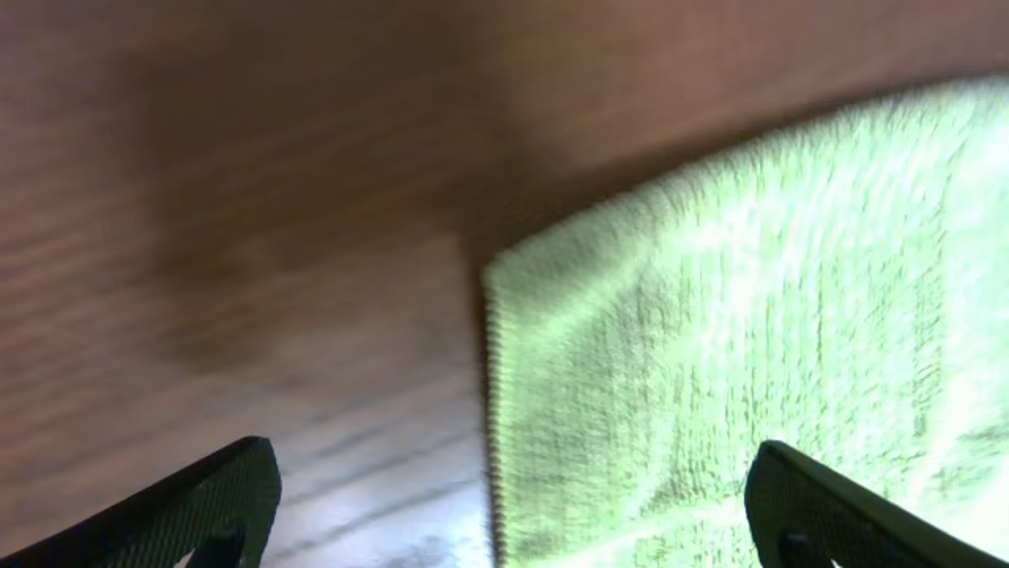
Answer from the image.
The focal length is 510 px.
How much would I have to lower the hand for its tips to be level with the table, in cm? 6
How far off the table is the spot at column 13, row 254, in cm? 0
